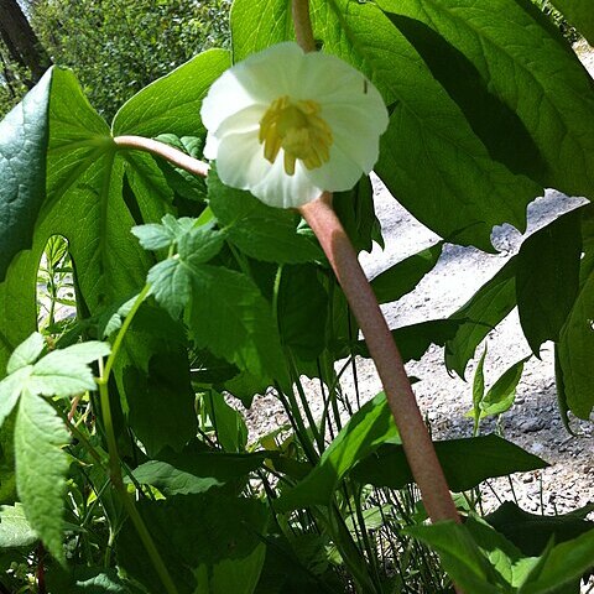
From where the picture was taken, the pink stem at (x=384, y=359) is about 36.2 centimetres away.
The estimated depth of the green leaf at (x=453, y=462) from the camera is 46.5 centimetres.
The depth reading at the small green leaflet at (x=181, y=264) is 37.4 centimetres.
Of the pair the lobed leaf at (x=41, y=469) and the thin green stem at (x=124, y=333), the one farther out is the thin green stem.
